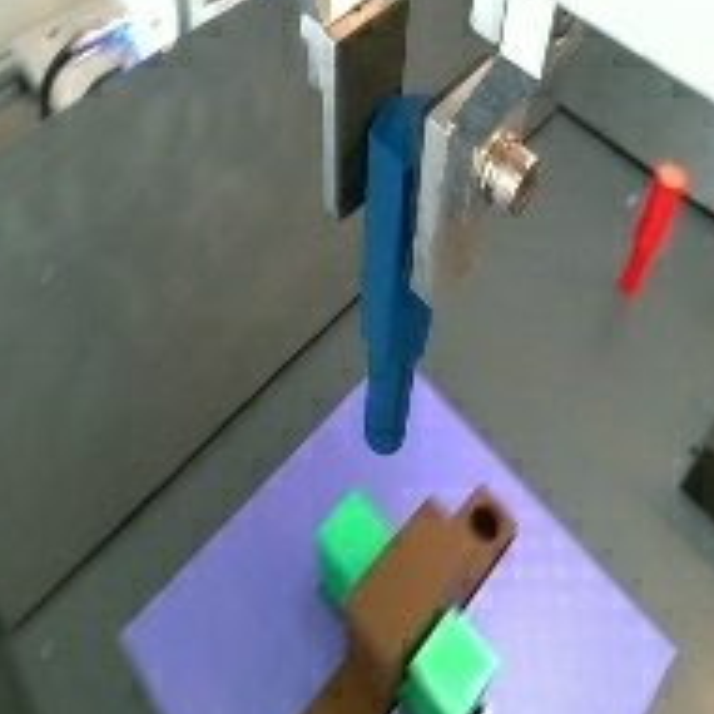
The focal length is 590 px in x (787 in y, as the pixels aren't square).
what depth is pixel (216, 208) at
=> 45.5 cm.
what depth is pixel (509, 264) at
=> 55.4 cm.
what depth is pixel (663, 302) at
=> 53.3 cm.
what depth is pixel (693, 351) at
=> 50.7 cm.
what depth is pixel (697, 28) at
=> 6.2 cm.
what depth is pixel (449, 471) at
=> 39.3 cm.
